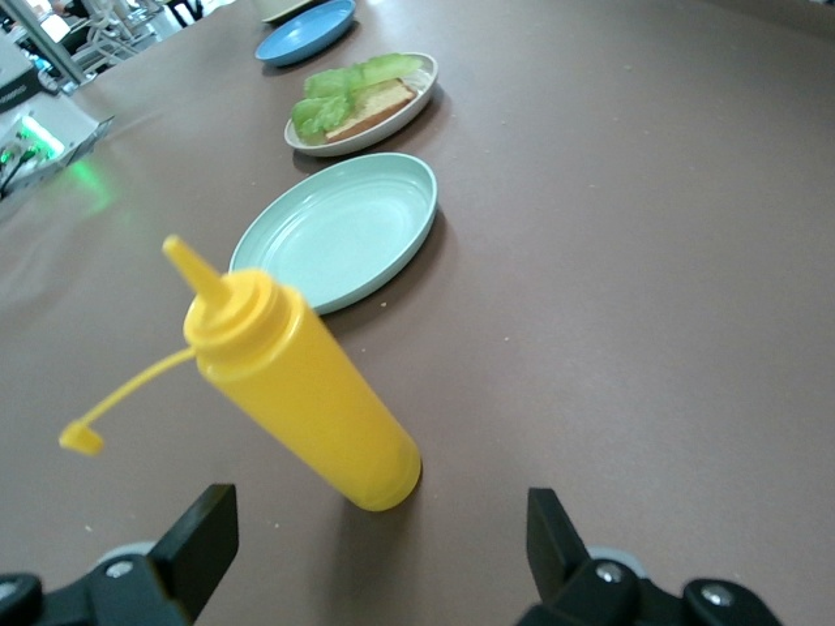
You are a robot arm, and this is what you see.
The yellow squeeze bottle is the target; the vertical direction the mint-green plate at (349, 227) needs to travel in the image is down.
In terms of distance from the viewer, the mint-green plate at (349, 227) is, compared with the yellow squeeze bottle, farther.
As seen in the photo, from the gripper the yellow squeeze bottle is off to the left.
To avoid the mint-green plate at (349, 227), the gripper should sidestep right.
